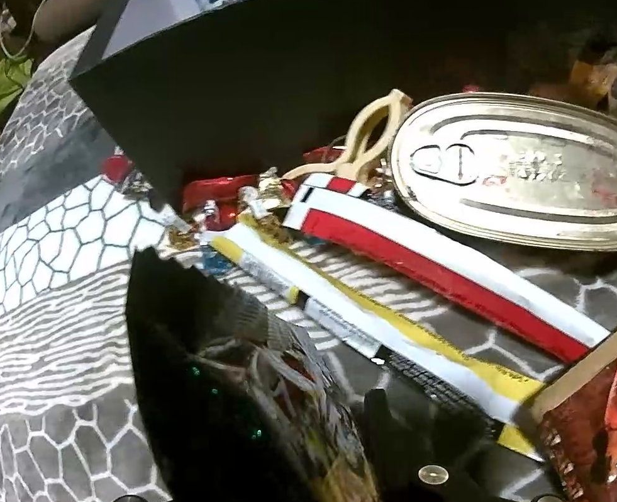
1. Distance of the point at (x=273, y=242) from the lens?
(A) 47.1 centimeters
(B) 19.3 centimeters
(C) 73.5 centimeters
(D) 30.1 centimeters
B
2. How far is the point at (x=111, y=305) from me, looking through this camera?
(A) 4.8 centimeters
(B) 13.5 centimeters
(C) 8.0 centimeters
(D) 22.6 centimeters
D
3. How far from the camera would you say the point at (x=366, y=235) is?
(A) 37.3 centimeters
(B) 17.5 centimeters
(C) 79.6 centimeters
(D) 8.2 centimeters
B
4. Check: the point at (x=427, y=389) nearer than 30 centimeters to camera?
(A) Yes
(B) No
A
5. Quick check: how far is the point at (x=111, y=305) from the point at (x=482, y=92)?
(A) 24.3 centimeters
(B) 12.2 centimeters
A
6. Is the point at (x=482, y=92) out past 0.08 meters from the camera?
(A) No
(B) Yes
B
